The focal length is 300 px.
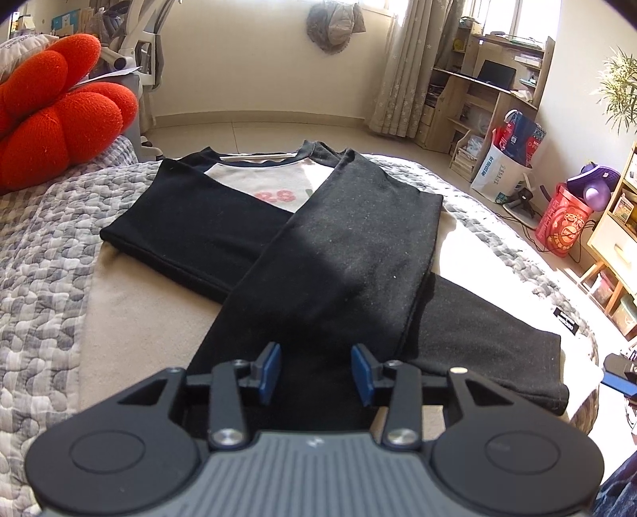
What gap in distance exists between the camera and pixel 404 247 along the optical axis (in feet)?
0.822

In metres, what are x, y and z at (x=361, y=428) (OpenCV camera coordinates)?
(0.023, 0.072, 0.130)

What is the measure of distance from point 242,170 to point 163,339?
244 mm

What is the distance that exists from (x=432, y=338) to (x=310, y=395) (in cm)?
9.1

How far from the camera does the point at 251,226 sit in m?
0.246

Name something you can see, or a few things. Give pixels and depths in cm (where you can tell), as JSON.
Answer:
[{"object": "quilted bed", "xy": [48, 255]}, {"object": "raglan shirt", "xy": [275, 187], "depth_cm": 31.4}]

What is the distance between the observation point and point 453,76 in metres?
1.697

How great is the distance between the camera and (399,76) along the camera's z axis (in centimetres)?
174.0

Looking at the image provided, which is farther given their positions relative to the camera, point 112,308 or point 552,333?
point 552,333

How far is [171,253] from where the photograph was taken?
20.2 cm

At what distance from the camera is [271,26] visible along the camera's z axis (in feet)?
4.897

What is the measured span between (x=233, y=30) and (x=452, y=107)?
1.740m

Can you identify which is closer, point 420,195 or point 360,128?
point 420,195

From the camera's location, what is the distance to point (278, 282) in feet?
0.629

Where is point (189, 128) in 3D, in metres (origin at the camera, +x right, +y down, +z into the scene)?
(-0.852, -1.038, 1.717)

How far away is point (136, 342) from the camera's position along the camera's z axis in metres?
0.153

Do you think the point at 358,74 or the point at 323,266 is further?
the point at 358,74

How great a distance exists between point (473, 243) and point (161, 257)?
299 millimetres
